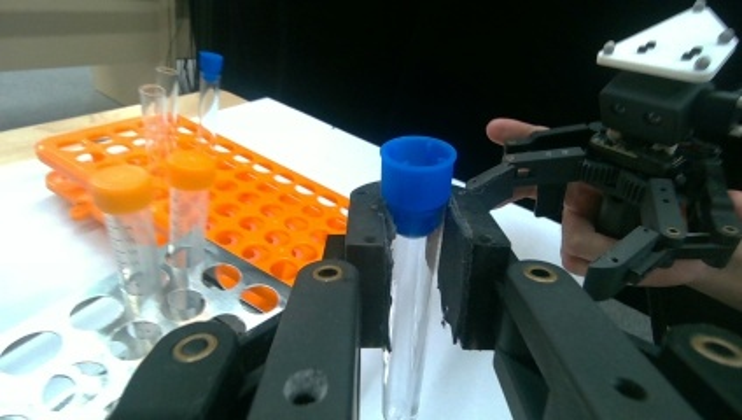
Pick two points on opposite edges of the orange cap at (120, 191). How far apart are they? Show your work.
True size ≈ 1.9 cm
Edge pixels: (120, 165), (120, 212)
Size in pixels = 212 − 165 = 47 px
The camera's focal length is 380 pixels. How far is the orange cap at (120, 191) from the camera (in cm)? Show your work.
Distance = focal length × true size ÷ size in pixels = 380 × 1.9 ÷ 47 = 15.4 cm
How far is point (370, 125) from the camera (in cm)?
123.5
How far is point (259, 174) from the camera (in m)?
0.321
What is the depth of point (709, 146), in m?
0.216
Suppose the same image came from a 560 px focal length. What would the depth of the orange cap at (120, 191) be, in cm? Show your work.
Distance = focal length × true size ÷ size in pixels = 560 × 1.9 ÷ 47 = 22.6 cm
